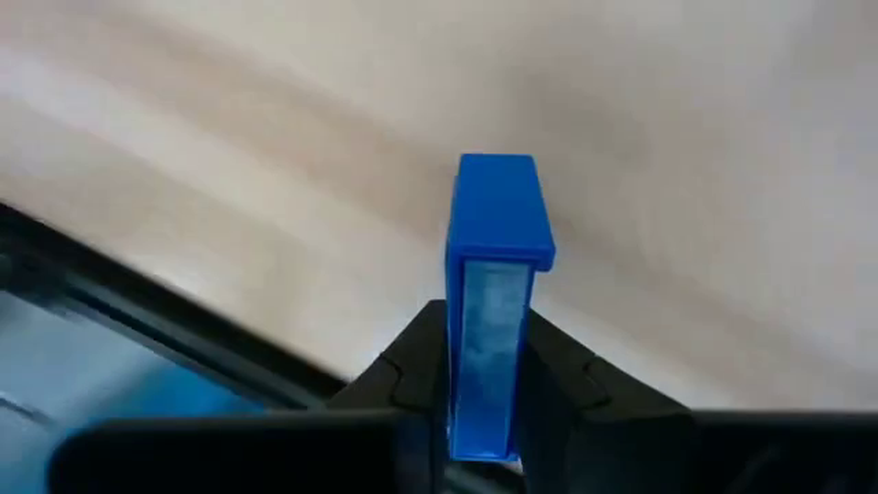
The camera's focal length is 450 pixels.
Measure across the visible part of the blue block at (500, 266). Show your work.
Physical size ~ 6.5 cm
Endpoints: (500, 155), (500, 461)
Apparent size = 461 - 155 = 306 px
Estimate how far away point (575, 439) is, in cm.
6.1
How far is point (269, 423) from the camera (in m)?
0.035
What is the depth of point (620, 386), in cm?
6.4
